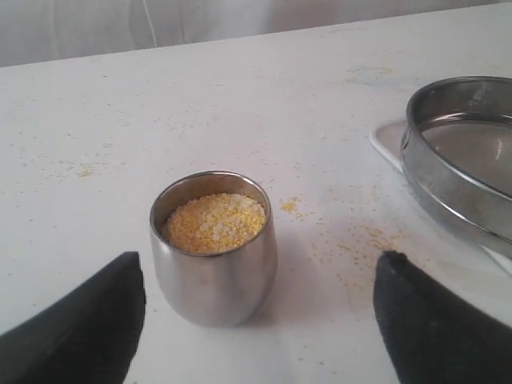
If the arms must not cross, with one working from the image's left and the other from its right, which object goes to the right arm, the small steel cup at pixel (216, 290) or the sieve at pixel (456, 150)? the sieve
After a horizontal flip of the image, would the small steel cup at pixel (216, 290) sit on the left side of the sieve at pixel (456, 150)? no
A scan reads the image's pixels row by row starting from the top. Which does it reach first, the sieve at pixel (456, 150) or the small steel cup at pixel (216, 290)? the sieve
